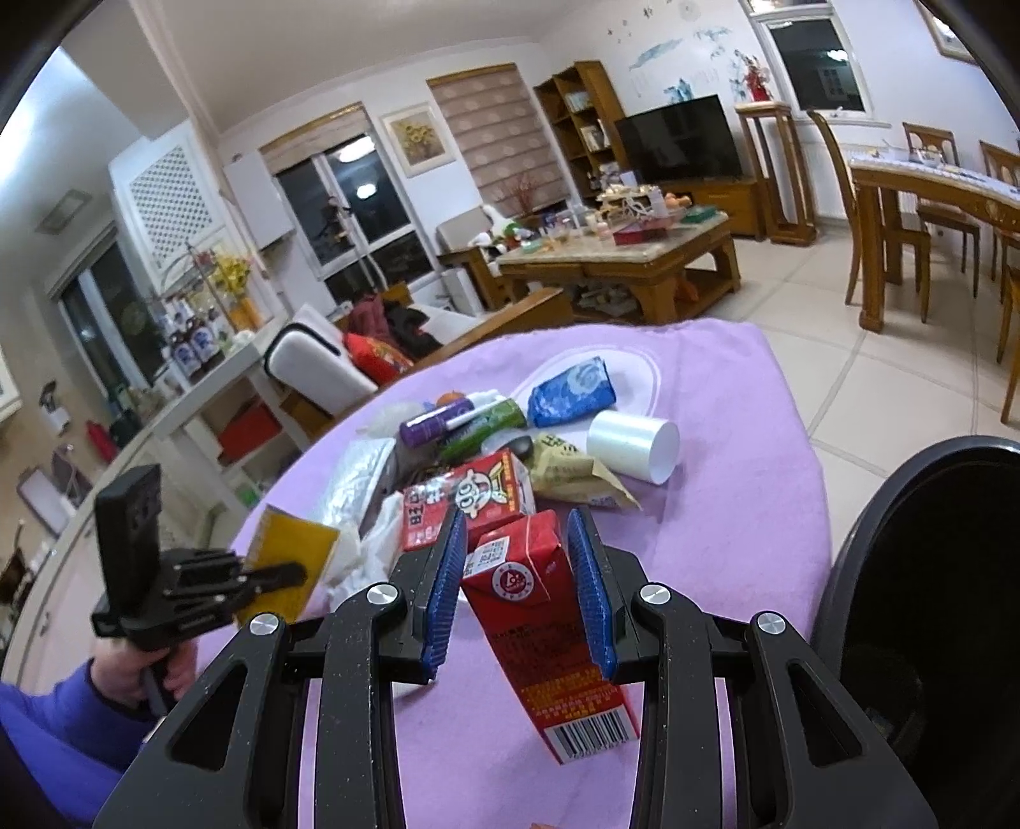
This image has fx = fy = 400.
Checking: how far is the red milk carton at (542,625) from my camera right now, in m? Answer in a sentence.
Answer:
The red milk carton at (542,625) appears at a camera distance of 0.102 meters.
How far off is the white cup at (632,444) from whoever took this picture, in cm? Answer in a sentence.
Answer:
The distance from the camera to the white cup at (632,444) is 25.7 centimeters.
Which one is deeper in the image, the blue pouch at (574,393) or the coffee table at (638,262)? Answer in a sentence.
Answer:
When the coffee table at (638,262) and the blue pouch at (574,393) are compared by camera distance, the farther is the coffee table.
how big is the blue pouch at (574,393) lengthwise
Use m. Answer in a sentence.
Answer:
The span of the blue pouch at (574,393) along its longest direction is 0.086 meters.
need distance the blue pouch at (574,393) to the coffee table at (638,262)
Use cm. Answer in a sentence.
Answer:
Between the blue pouch at (574,393) and the coffee table at (638,262), the distance is 144.5 centimeters.
